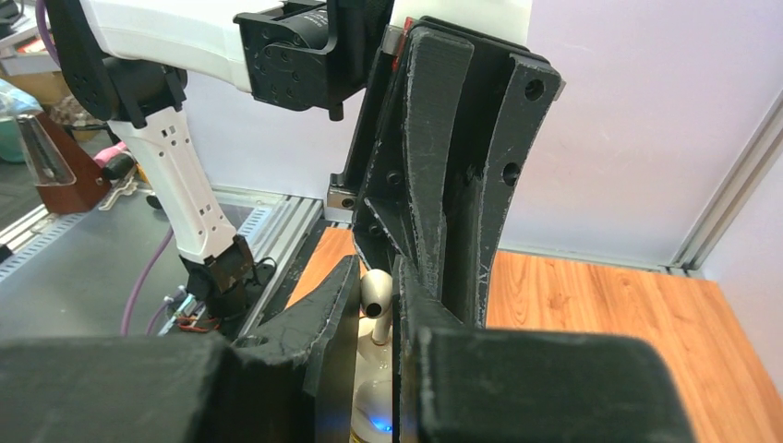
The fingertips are 16.1 inches off the tabletop.
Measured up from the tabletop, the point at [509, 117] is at 17.8 inches.
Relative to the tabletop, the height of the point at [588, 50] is 13.5 inches.
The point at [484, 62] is 18.4 inches above the tabletop.
